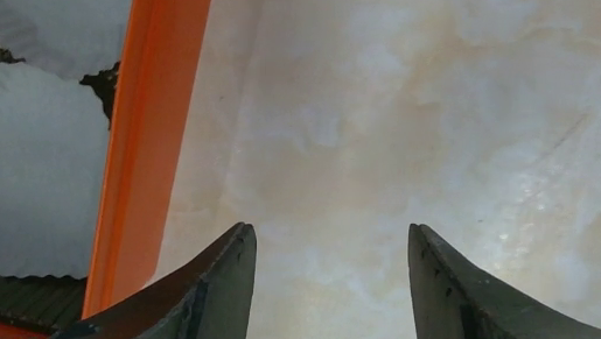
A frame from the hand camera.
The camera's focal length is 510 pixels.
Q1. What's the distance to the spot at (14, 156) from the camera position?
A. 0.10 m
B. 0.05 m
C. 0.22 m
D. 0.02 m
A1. C

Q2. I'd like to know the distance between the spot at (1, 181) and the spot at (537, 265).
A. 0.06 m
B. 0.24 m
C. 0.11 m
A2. B

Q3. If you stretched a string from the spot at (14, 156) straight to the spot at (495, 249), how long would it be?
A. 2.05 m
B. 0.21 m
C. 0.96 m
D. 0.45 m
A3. B

